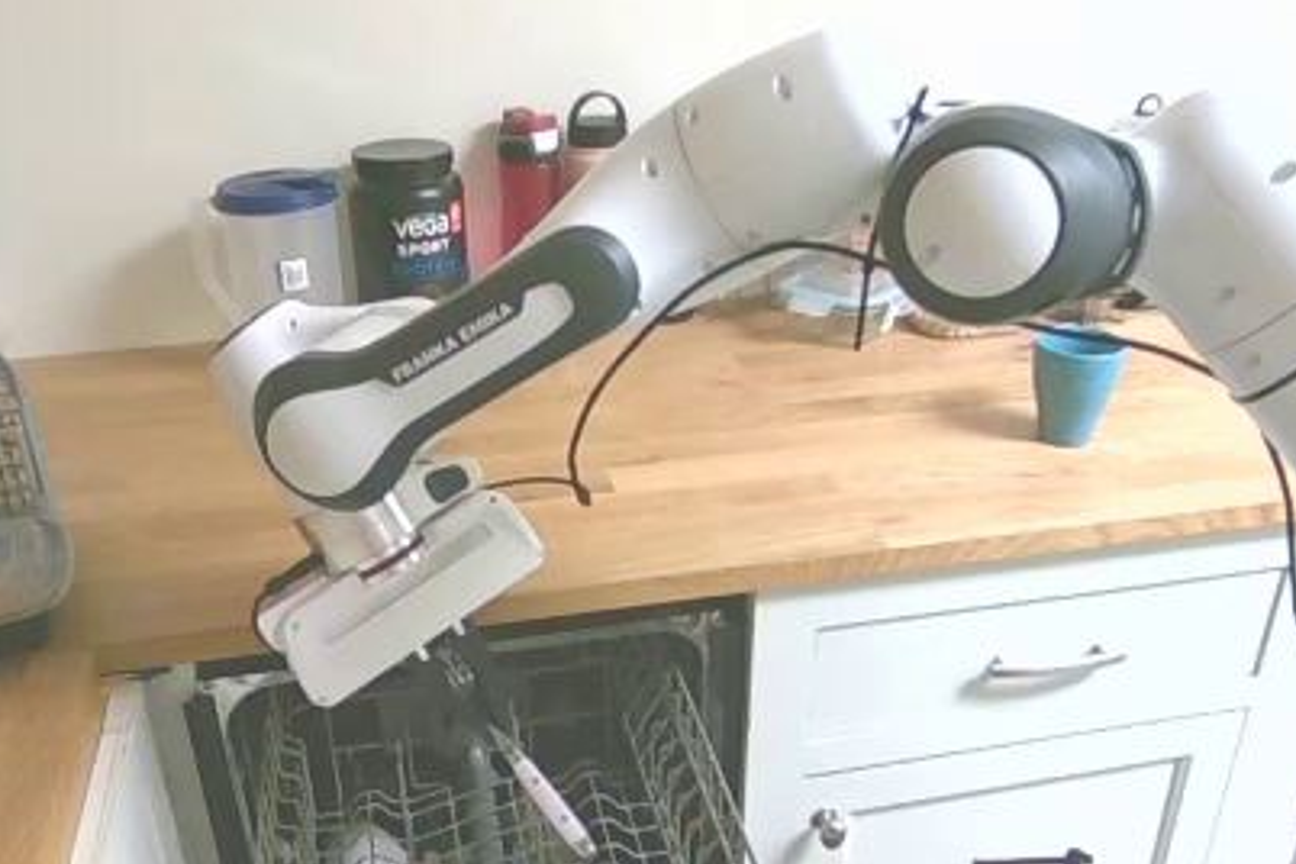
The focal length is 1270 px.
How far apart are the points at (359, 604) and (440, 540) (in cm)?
7.3
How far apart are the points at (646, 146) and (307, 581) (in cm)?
39.0
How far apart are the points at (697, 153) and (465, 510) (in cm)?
32.5
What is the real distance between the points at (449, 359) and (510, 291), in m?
0.05
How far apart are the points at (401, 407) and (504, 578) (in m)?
0.24
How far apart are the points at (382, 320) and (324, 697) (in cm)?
27.0
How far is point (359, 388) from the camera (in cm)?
73.0
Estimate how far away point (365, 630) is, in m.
0.90
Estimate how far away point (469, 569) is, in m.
0.92
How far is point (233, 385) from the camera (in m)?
0.85
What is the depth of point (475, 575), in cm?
92.6
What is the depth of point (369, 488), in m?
0.76
